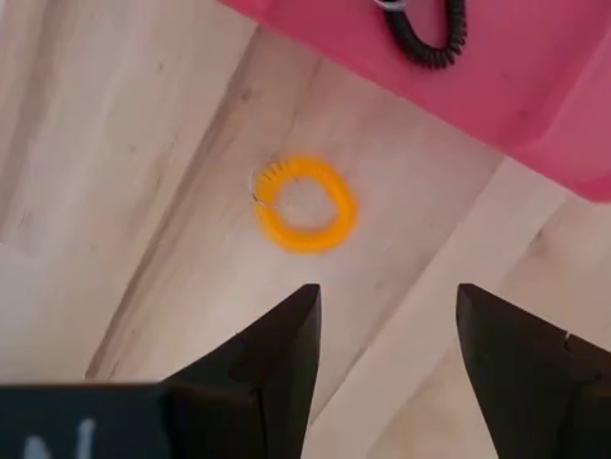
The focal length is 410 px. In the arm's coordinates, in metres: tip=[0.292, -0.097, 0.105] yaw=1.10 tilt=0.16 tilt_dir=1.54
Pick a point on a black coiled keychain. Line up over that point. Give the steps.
Black coiled keychain: pixel (435, 58)
Going straight down, the gripper lands at: (343, 210)
Error right in the image: about 0.044 m
Error up in the image: about 0.074 m
Image right, in the arm's axes = (cos(yaw), sin(yaw)) = (cos(1.10), sin(1.10)) = (0.454, 0.891)
Image up, in the arm's axes = (-sin(yaw), cos(yaw)) = (-0.891, 0.454)
Move = error right * image right + error up * image up = 0.044 * (0.454, 0.891) + 0.074 * (-0.891, 0.454) = (-0.046, 0.073) m
Target = tip + move = (0.292, -0.097) + (-0.046, 0.073) = (0.246, -0.024) m
Distance to move = sqrt((-0.046)^2 + 0.073^2) = 0.086 m
Lined up before moving (within 0.02 m)? 0.086 >= 0.02, so no
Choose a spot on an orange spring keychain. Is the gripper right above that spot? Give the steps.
Orange spring keychain: pixel (301, 240)
Going straight down, the gripper lands at: (343, 210)
Error right in the image: about -0.022 m
Error up in the image: about -0.016 m
Image right, in the arm's axes = (cos(yaw), sin(yaw)) = (cos(1.10), sin(1.10)) = (0.454, 0.891)
Image up, in the arm's axes = (-sin(yaw), cos(yaw)) = (-0.891, 0.454)
Move = error right * image right + error up * image up = -0.022 * (0.454, 0.891) + (-0.016) * (-0.891, 0.454) = (0.004, -0.027) m
Target = tip + move = (0.292, -0.097) + (0.004, -0.027) = (0.296, -0.124) m
Distance to move = sqrt(0.004^2 + (-0.027)^2) = 0.027 m
Lined up (within 0.02 m)? 0.027 >= 0.02, so no
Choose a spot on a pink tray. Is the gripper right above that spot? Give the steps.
Pink tray: pixel (577, 84)
Going straight down, the gripper lands at: (343, 210)
Error right in the image: about 0.122 m
Error up in the image: about 0.063 m
Image right, in the arm's axes = (cos(yaw), sin(yaw)) = (cos(1.10), sin(1.10)) = (0.454, 0.891)
Image up, in the arm's axes = (-sin(yaw), cos(yaw)) = (-0.891, 0.454)
Move = error right * image right + error up * image up = 0.122 * (0.454, 0.891) + 0.063 * (-0.891, 0.454) = (-0.001, 0.137) m
Target = tip + move = (0.292, -0.097) + (-0.001, 0.137) = (0.291, 0.040) m
Distance to move = sqrt((-0.001)^2 + 0.137^2) = 0.137 m
Lined up (within 0.02 m)? 0.137 >= 0.02, so no
